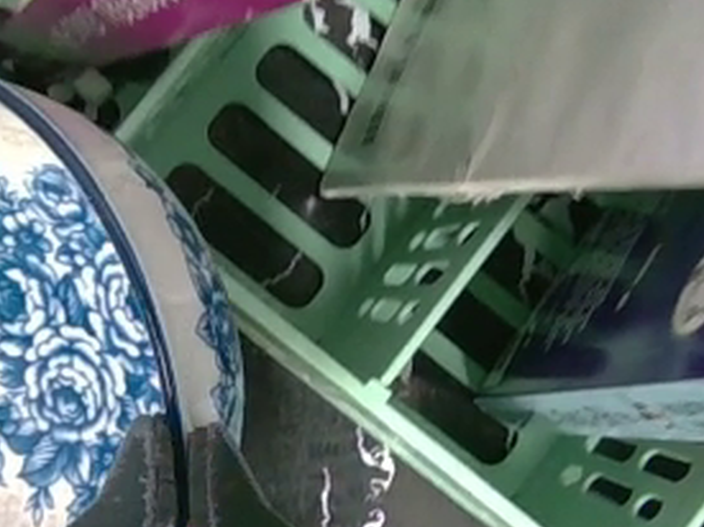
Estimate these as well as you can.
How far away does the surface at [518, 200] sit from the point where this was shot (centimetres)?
24 centimetres

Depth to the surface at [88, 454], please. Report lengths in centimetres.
18 centimetres

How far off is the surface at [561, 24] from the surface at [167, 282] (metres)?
0.10 metres

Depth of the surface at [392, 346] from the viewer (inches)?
9 inches

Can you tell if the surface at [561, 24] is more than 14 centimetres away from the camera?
yes

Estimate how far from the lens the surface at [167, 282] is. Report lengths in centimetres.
15 centimetres

